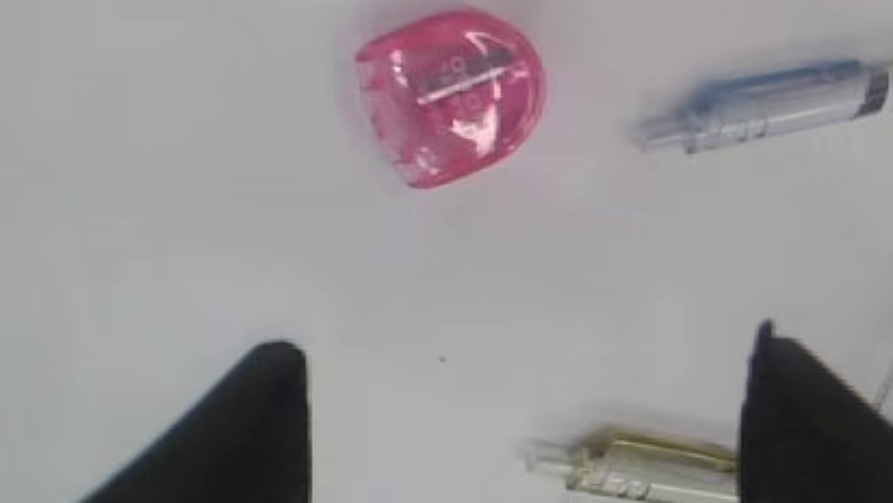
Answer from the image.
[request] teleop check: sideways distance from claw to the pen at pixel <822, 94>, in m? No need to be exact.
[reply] 0.07 metres right.
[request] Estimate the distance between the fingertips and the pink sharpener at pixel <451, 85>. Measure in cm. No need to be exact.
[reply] About 12 centimetres.
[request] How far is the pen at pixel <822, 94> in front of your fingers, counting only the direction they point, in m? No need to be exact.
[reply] About 0.14 metres.
